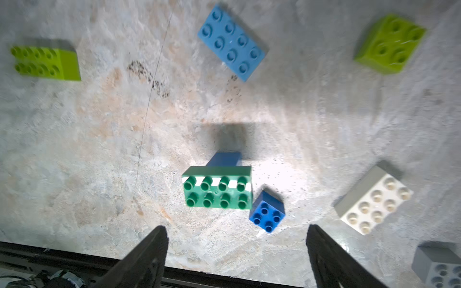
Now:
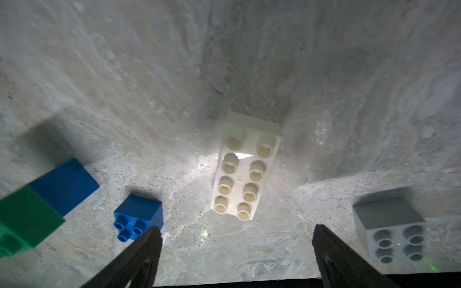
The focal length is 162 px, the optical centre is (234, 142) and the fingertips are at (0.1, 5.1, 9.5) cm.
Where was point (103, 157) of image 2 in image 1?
[263, 159]
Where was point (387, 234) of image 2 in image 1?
[445, 268]
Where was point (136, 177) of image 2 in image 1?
[278, 180]
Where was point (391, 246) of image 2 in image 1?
[444, 276]
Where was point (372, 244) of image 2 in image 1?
[431, 273]
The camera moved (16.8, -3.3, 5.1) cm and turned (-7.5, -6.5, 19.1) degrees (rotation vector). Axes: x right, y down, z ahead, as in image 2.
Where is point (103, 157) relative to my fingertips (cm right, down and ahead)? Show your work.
Same point in image 1: (263, 159)
Lens distortion: small
Without the rotation = (263, 159) rotated by (7.5, 6.5, -19.1) degrees = (283, 124)
Parallax in x = 283 - 103 = 180 px
Pixels from centre = 283 - 234 = 49 px
Depth = (focal length · move right - pixels from centre · move ahead) / parallax = (162 · 16.8 - 49 · 5.1) / 180 = (2721.6 - 249.9) / 180 = 2471.7 / 180 = 13.7 cm
Right of the camera = (x - centre x) · depth / focal length = (103 - 234) · 13.7 / 162 = -11.1 cm
Down from the camera = (y - centre y) · depth / focal length = (157 - 142) · 13.7 / 162 = 1.3 cm
From the fingertips = (right, down, depth) - fingertips = (-11.1, 1.3, 13.7) - (0.1, 5.1, 9.5) = (-11.2, -3.8, 4.2) cm
If I closed now, would that point be between the fingertips? no
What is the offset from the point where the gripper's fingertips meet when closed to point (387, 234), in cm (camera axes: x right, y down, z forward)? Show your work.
Same point in image 1: (445, 268)
Lens distortion: small
Without the rotation = (445, 268) rotated by (7.5, 6.5, -19.1) degrees = (517, 172)
Parallax in x = 517 - 387 = 130 px
Pixels from centre = 517 - 234 = 283 px
Depth = (focal length · move right - pixels from centre · move ahead) / parallax = (162 · 16.8 - 283 · 5.1) / 130 = (2721.6 - 1443.3) / 130 = 1278.3 / 130 = 9.8 cm
Right of the camera ≈ 9.3 cm
Down from the camera ≈ 5.3 cm
From the fingertips = (right, down, depth) - fingertips = (9.3, 5.3, 9.8) - (0.1, 5.1, 9.5) = (9.2, 0.2, 0.3) cm
If I closed now, would that point be between the fingertips? no
